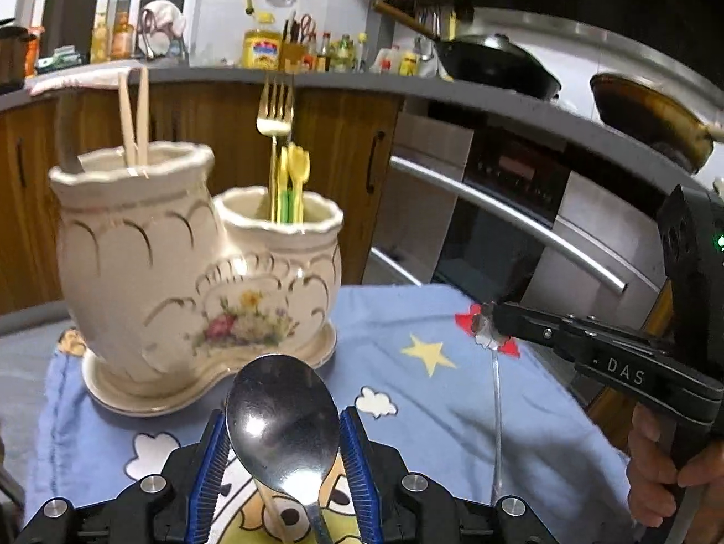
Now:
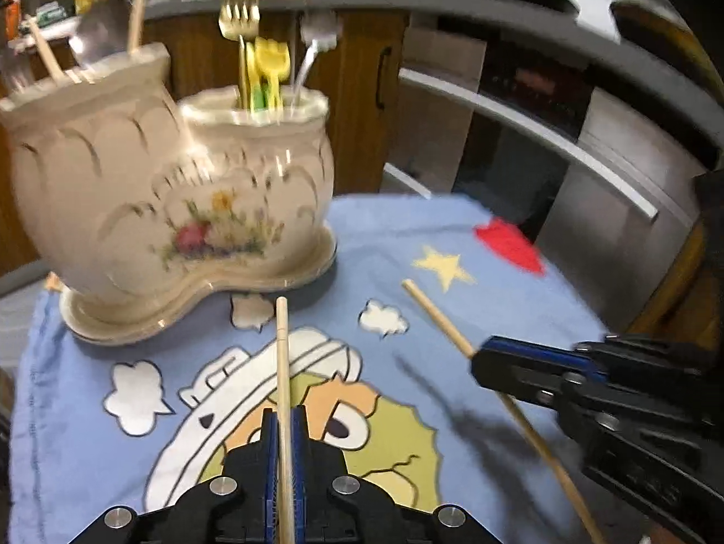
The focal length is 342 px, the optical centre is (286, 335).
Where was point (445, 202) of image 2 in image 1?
[430, 291]
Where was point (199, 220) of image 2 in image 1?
[229, 314]
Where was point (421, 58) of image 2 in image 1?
[411, 145]
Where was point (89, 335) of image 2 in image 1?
[112, 404]
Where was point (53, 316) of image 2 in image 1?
[70, 378]
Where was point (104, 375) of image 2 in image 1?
[126, 442]
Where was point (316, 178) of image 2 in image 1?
[329, 283]
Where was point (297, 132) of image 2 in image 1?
[318, 240]
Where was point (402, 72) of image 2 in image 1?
[394, 159]
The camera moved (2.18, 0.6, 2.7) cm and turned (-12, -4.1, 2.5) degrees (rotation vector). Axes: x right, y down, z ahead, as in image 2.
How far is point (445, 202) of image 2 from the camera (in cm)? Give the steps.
Same point in image 1: (430, 291)
Lens distortion: too large to triangulate
Estimated depth ~ 31.6 cm
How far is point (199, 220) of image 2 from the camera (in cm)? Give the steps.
Same point in image 1: (229, 314)
Lens distortion: too large to triangulate
Estimated depth ~ 15.3 cm
